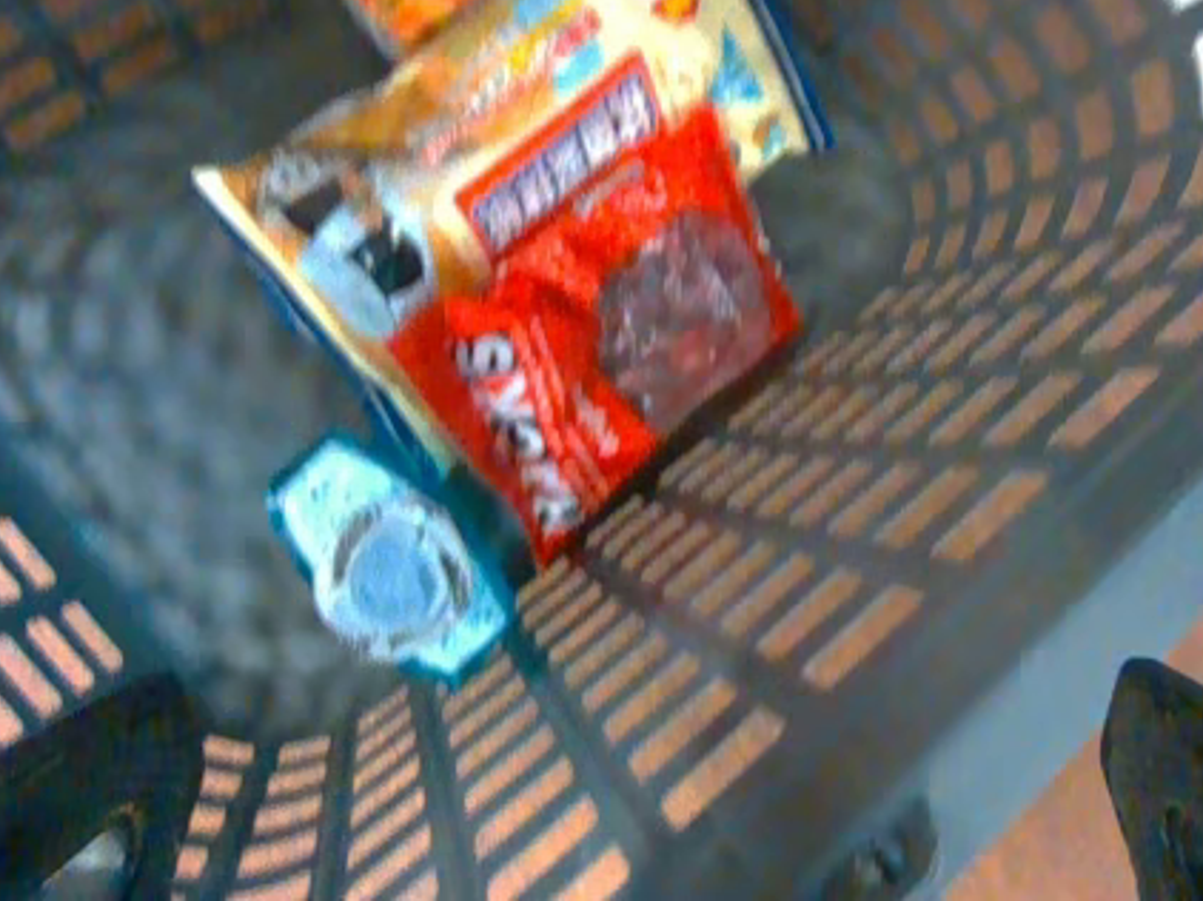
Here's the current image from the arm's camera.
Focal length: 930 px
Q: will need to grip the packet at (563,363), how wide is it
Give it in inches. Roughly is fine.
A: 3in
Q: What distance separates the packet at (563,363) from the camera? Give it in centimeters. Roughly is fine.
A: It's 32cm away.
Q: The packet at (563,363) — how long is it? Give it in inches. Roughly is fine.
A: 5in end to end.
